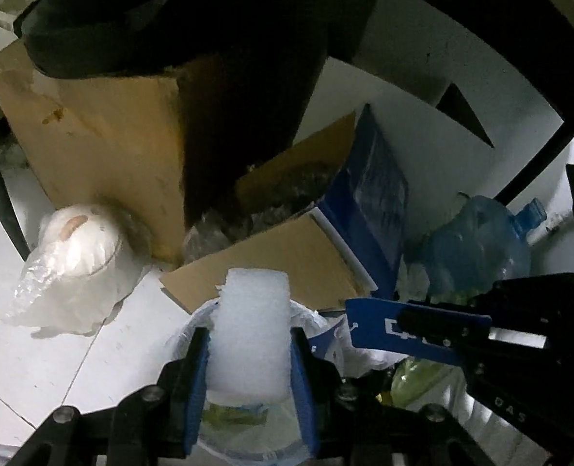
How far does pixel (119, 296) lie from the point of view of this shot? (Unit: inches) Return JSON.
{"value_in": 21}
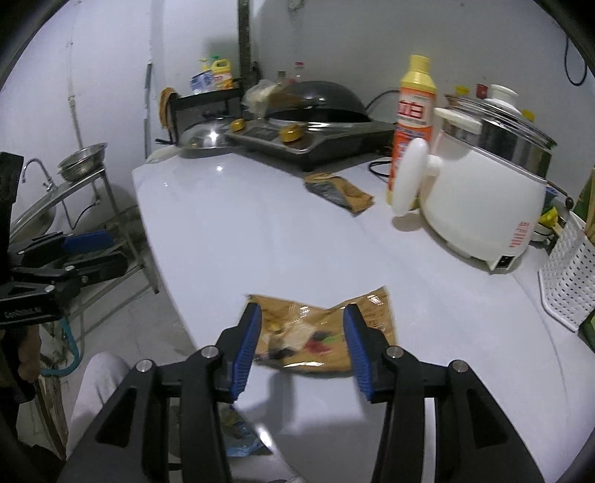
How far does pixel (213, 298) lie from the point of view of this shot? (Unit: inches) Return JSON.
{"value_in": 8}
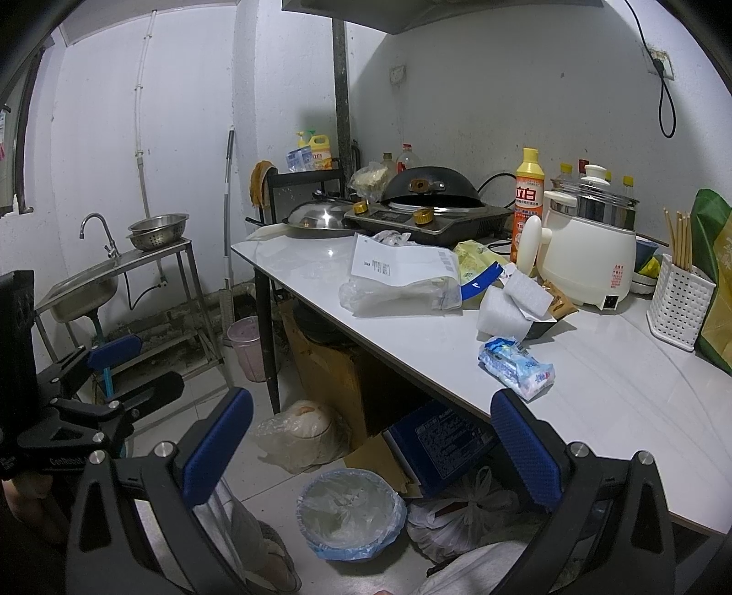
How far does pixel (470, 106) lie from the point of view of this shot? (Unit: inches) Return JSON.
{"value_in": 28}
